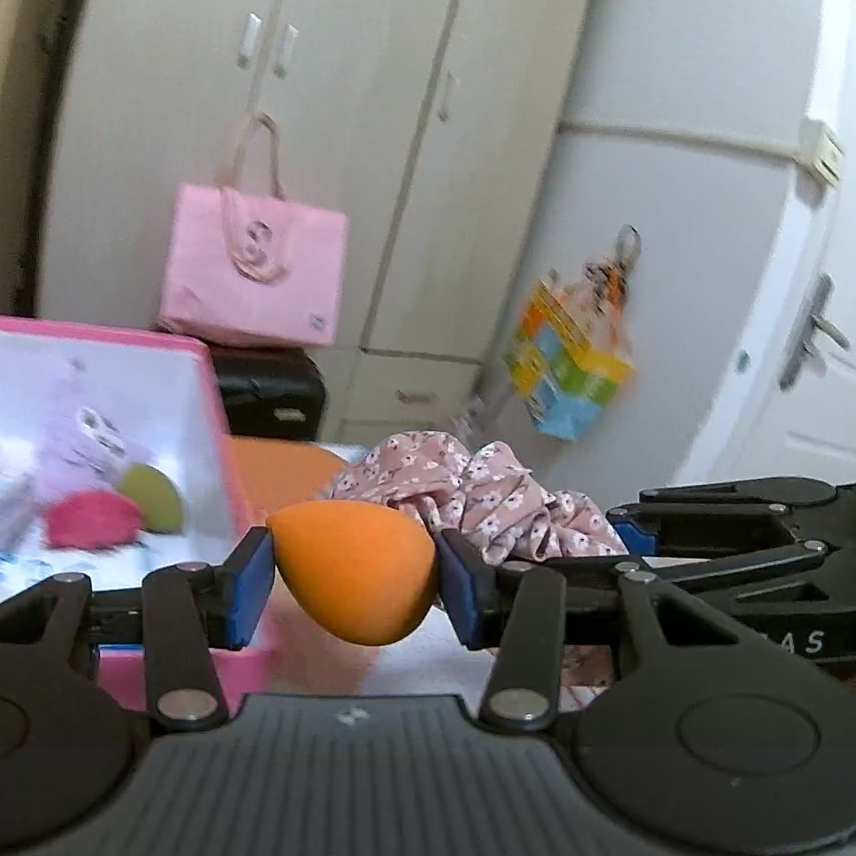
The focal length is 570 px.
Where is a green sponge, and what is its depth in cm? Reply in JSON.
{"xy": [150, 498], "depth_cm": 35.0}
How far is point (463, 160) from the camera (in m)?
1.10
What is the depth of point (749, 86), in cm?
65.8
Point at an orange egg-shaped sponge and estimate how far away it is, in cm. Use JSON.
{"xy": [355, 582], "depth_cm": 13.1}
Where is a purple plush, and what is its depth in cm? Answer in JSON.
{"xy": [78, 418], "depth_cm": 36.2}
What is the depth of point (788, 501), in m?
0.17
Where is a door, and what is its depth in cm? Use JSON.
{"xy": [828, 336], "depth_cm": 75.7}
